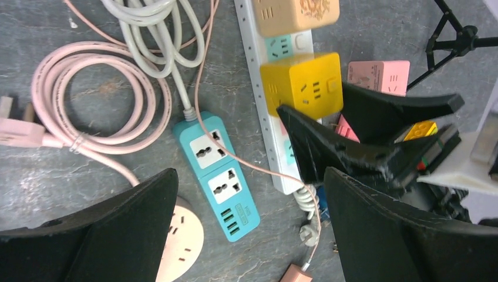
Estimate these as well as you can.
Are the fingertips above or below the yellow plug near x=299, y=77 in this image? Below
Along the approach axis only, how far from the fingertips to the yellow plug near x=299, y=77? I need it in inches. 4.3 in
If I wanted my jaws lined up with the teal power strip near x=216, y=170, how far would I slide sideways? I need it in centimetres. 3.7 cm left
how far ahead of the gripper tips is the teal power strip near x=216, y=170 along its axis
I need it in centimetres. 7.2 cm
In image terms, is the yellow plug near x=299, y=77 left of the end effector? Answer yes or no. No
